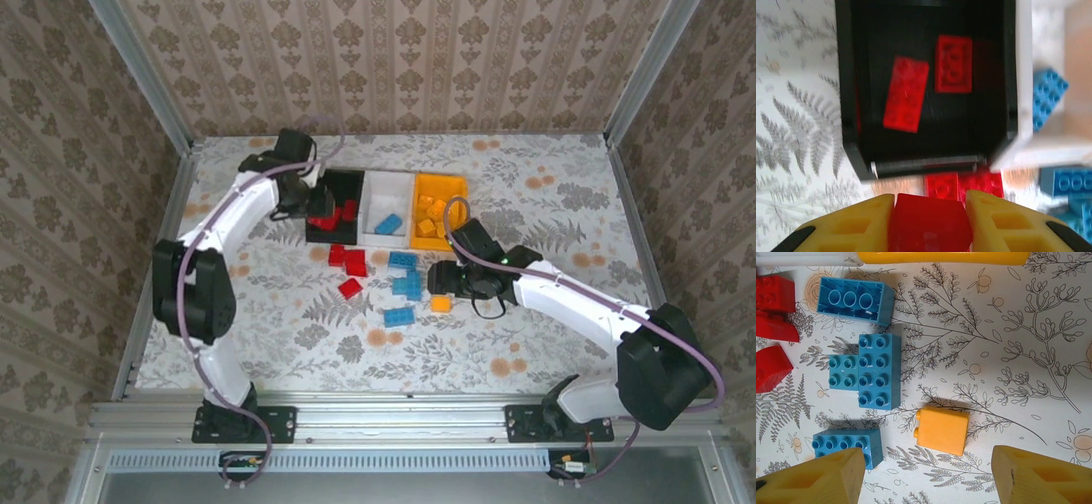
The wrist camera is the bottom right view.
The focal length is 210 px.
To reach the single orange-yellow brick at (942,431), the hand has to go right.
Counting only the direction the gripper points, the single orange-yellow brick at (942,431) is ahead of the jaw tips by 0.06 meters.
